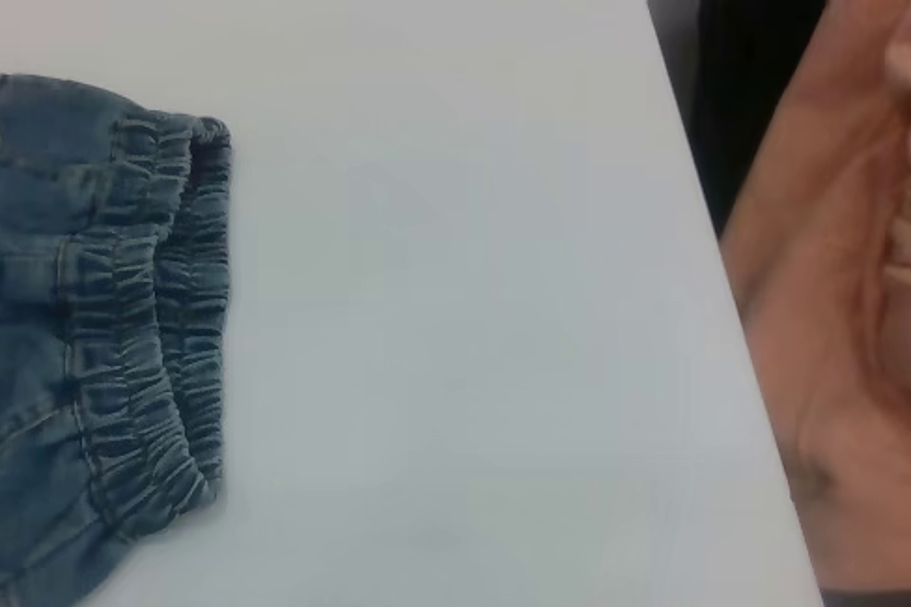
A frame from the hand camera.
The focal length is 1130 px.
the waistband located at [142, 281] how wide
Roughly is fine. Reply in plain English. Around 7 centimeters across.
What's the camera's distance to the waistband located at [142, 281]? Roughly is fine. Reply in plain English. Maybe 52 centimeters.
